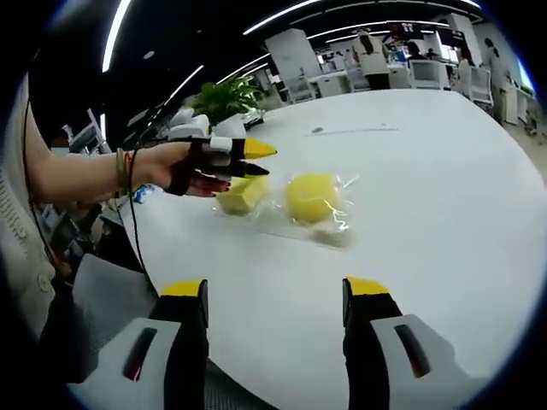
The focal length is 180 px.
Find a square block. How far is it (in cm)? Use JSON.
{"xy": [240, 196], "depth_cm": 33.2}
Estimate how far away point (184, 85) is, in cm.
464.9
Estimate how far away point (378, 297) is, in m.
0.074
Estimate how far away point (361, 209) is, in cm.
23.9
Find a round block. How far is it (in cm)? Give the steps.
Location: (313, 196)
Opposite edges: (285, 199), (338, 199)
Apparent span = 338 - 285 = 53 px
True span ~ 7.9 cm
Depth = focal length * true span / apparent span = 180 * 7.9 / 53 = 26.8 cm
